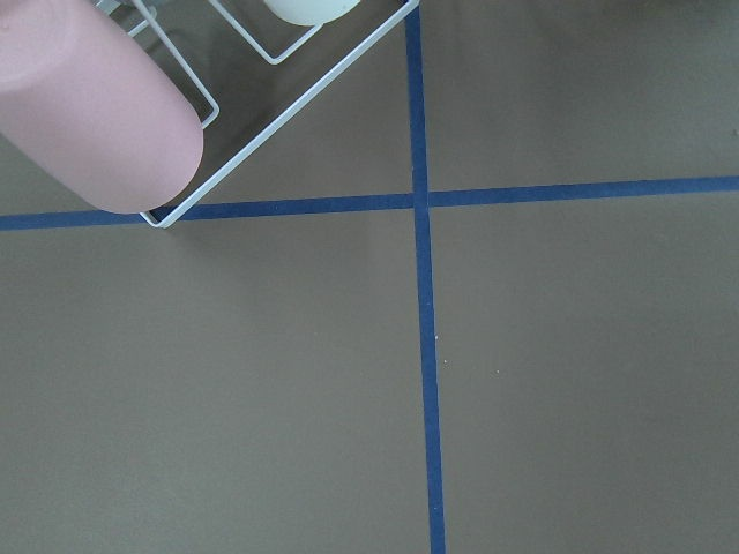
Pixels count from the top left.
Operator: what is distance between the spot at pixel (514, 69) and the cup rack at pixel (289, 113)
I need it in cm. Number only.
Robot: 14.8
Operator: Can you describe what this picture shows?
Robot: A grey surface crossed by blue lines, with part of a white wire rack holding a pink cup-like item and a pale rounded item at the top left.
Operator: what depth is the cup rack at pixel (289, 113) at
I need it in cm. Number only.
Robot: 34.9
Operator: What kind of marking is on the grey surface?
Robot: It has blue lines that cross each other.
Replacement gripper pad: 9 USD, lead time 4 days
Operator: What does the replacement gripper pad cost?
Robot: The replacement gripper pad costs 9 USD.
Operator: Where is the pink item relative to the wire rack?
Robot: The pink item is sitting on the wire rack.
